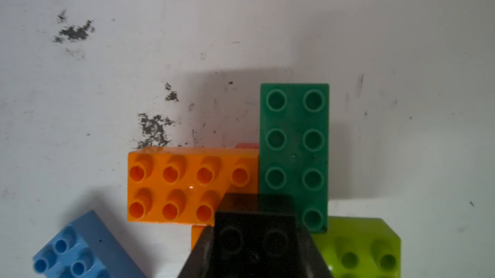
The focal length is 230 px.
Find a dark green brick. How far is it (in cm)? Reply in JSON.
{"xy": [295, 146], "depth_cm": 10.2}
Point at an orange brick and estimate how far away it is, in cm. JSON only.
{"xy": [188, 185], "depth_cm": 10.8}
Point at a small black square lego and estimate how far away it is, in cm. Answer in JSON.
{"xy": [254, 241], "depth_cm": 7.9}
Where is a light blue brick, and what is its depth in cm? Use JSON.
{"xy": [89, 266], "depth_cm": 14.1}
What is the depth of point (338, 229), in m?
0.11
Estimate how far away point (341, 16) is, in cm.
15.6
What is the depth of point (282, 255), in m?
0.08
